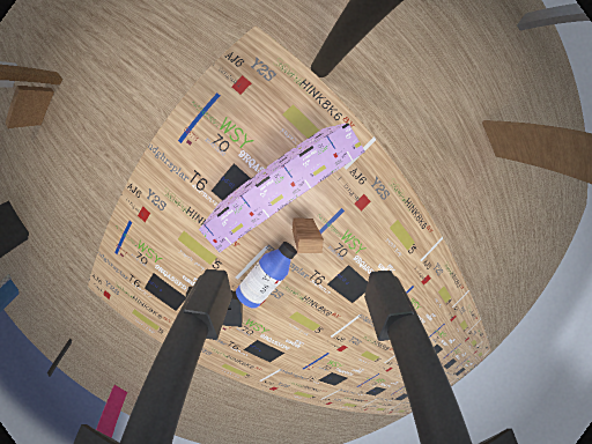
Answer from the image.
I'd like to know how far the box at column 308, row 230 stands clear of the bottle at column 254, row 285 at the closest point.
20 mm
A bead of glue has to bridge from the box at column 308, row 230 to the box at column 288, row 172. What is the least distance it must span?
58 mm
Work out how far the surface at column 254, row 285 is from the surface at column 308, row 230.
134 mm
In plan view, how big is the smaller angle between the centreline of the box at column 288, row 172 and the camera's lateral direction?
34 degrees
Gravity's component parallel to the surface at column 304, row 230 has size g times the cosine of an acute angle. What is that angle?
0 degrees
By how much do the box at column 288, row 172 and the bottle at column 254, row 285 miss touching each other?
76 mm
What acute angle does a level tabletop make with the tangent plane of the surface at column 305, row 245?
1 degree
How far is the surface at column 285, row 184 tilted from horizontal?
0 degrees
